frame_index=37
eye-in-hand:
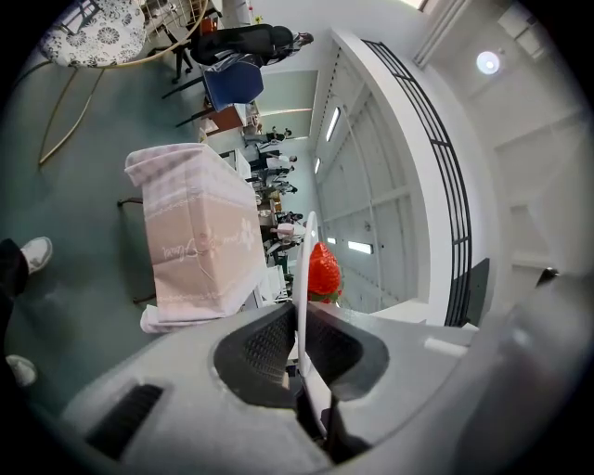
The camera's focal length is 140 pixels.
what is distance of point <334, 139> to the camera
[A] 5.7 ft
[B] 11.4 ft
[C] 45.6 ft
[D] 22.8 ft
B
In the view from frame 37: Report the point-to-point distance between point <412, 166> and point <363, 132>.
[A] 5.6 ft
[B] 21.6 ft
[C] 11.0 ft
A
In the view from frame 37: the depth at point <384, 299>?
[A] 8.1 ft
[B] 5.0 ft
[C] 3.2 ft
A
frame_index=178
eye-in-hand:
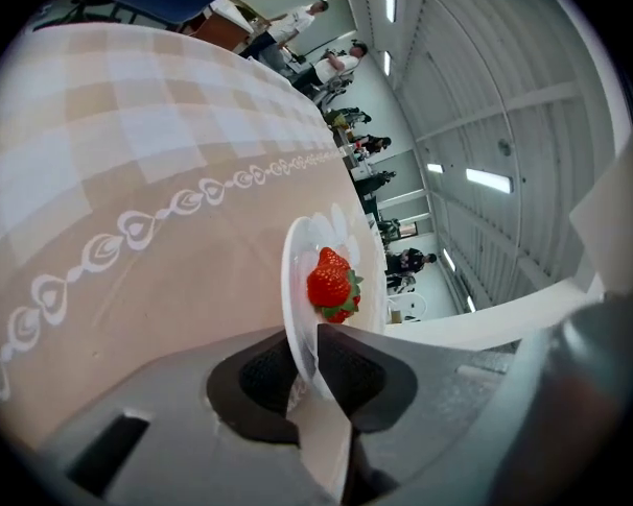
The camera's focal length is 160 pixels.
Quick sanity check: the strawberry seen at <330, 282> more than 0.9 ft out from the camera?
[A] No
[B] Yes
A
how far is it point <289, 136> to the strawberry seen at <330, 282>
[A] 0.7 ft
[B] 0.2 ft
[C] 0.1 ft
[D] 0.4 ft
A
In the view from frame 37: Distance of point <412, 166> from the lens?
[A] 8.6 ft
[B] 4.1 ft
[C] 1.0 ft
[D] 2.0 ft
B
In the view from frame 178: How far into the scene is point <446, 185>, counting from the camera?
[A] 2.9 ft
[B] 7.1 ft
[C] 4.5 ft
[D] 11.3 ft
D
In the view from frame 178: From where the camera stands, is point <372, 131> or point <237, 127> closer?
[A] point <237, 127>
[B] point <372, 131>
A
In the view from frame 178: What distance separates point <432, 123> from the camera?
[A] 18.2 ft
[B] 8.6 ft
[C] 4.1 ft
B
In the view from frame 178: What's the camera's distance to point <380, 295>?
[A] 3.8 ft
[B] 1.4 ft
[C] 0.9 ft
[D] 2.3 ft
B
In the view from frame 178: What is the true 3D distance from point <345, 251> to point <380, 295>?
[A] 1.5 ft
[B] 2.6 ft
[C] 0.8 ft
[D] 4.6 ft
C
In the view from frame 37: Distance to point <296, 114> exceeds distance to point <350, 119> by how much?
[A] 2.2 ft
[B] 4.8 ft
B
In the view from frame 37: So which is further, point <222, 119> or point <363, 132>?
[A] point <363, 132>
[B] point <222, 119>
A
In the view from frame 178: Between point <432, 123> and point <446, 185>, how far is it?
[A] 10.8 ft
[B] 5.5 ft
B
